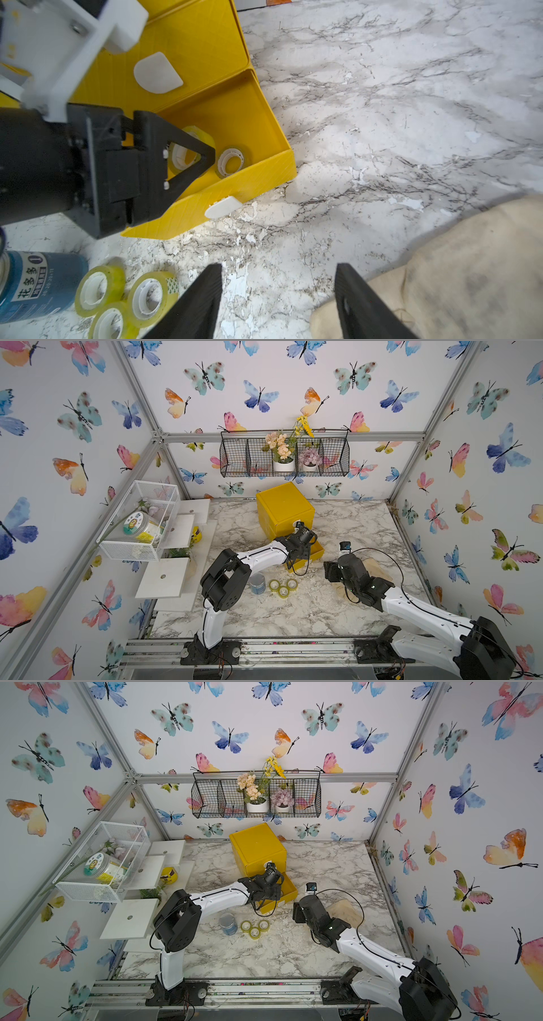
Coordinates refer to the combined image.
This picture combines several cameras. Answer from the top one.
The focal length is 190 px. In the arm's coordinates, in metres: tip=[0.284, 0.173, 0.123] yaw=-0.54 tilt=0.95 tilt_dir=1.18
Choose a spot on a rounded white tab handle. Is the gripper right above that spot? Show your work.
Rounded white tab handle: pixel (223, 207)
Going straight down, the gripper lands at: (295, 274)
Offset right in the image ≈ -0.071 m
Offset up in the image ≈ 0.059 m
Image right, in the arm's axes = (cos(yaw), sin(yaw)) = (cos(-0.54), sin(-0.54)) = (0.858, -0.514)
Image up, in the arm's axes = (-sin(yaw), cos(yaw)) = (0.514, 0.858)
Move = offset right * image right + offset up * image up = -0.071 * (0.858, -0.514) + 0.059 * (0.514, 0.858) = (-0.031, 0.087) m
New position = tip + move = (0.284, 0.173) + (-0.031, 0.087) = (0.253, 0.260) m
Length of the move = sqrt((-0.031)^2 + 0.087^2) = 0.092 m
Lined up (within 0.02 m)? 0.092 >= 0.02, so no
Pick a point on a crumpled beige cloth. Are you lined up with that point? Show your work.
Crumpled beige cloth: pixel (470, 264)
Going straight down, the gripper lands at: (295, 274)
Offset right in the image ≈ 0.154 m
Offset up in the image ≈ 0.010 m
Image right, in the arm's axes = (cos(yaw), sin(yaw)) = (cos(-0.54), sin(-0.54)) = (0.858, -0.514)
Image up, in the arm's axes = (-sin(yaw), cos(yaw)) = (0.514, 0.858)
Move = offset right * image right + offset up * image up = 0.154 * (0.858, -0.514) + 0.010 * (0.514, 0.858) = (0.137, -0.071) m
New position = tip + move = (0.284, 0.173) + (0.137, -0.071) = (0.421, 0.102) m
Length of the move = sqrt(0.137^2 + (-0.071)^2) = 0.154 m
Lined up (within 0.02 m)? 0.154 >= 0.02, so no
